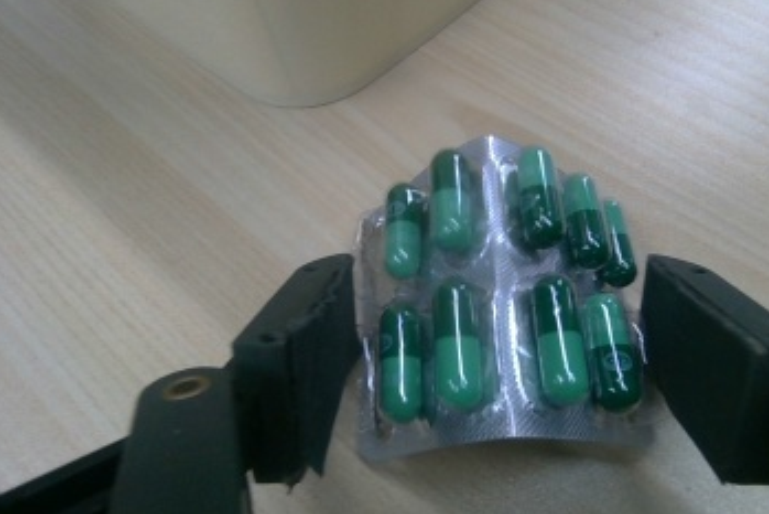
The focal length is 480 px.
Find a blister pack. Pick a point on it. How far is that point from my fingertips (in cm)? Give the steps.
Where the fingertips would meet: at (490, 281), depth ≈ 11.2 cm
Blister pack: at (503, 354), depth ≈ 8.8 cm
Forward = object depth - fingertip depth = 8.8 - 11.2 = -2.4 cm
Right of the fingertips ≈ 0.0 cm
Down from the fingertips ≈ 1.2 cm
Straight-line distance = √(forward² + right² + down²) = √((-2.4)² + 0.0² + 1.2²) = 2.7 cm
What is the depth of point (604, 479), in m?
0.095
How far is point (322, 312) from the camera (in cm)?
7.3
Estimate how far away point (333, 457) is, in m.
0.097
